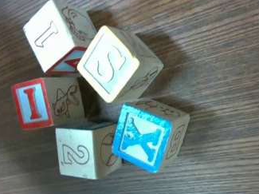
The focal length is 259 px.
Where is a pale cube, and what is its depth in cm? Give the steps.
Pixel: (53, 30)
Edge pixels: (40, 66), (71, 7)
Span in pixels = √((71 − 40)² + (66 − 7)²) = 67 px
Actual span ≈ 3.9 cm
Distance from the camera = focal length × actual span / span in pixels = 259 × 3.9 / 67 = 15.1 cm
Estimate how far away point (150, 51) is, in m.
0.152
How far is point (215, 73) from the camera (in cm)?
14.3
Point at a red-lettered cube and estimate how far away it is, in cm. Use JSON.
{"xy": [34, 103], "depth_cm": 16.0}
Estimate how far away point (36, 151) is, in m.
0.211
